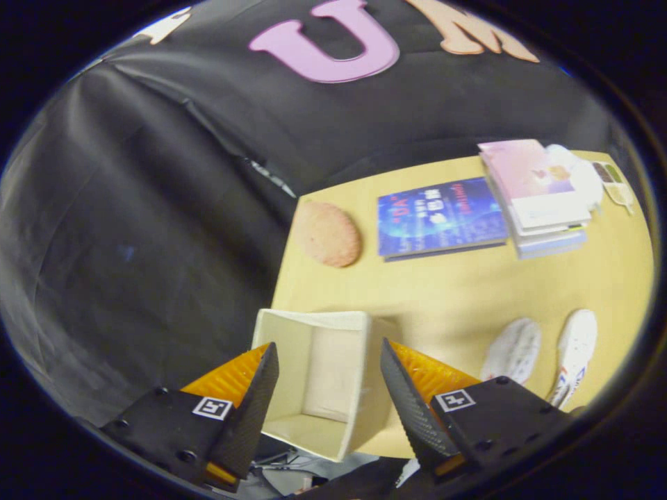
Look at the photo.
Question: Find the distance between pixel (179,206) and the camera.
Answer: 493 millimetres

Question: Can you tell how far pixel (455,126) is from the camera?
Answer: 486 millimetres

Question: Is the camera more than 1000 millimetres away from pixel (180,186)? Yes or no?
Answer: No

Question: Which is closer: pixel (457,298), pixel (229,201)?
Answer: Pixel (457,298)

Question: I want to know how far pixel (165,314) is from the camera.
Answer: 428 millimetres

Question: So how far away from us is pixel (444,169) in this picture?
Answer: 502 millimetres

